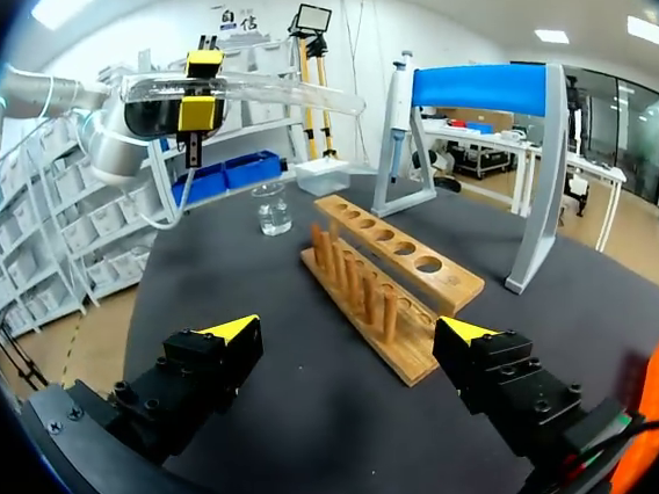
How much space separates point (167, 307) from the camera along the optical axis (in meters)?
0.299

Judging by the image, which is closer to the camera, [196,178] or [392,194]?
[392,194]

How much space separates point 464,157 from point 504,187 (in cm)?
66.6

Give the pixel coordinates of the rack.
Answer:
[378, 269]

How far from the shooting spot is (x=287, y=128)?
2138mm

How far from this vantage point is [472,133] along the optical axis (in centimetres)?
151.6

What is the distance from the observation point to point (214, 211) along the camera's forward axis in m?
0.631

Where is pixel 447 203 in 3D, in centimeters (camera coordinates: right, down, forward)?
(24.5, -9.0, 46.4)

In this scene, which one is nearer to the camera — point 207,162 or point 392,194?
point 392,194

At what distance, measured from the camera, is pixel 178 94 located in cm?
11.2

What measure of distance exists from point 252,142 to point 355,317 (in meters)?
2.270

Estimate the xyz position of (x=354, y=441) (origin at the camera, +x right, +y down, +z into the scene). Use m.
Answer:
(0.015, 0.148, 0.142)

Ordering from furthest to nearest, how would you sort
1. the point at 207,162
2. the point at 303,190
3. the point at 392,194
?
the point at 207,162, the point at 303,190, the point at 392,194

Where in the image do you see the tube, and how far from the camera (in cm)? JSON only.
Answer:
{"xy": [265, 88], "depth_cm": 14.4}

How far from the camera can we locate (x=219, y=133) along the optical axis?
57.09 inches

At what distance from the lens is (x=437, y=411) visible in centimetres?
14.8

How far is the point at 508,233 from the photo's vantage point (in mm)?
334

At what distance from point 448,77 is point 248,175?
1612mm

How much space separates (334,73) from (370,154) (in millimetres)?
1048
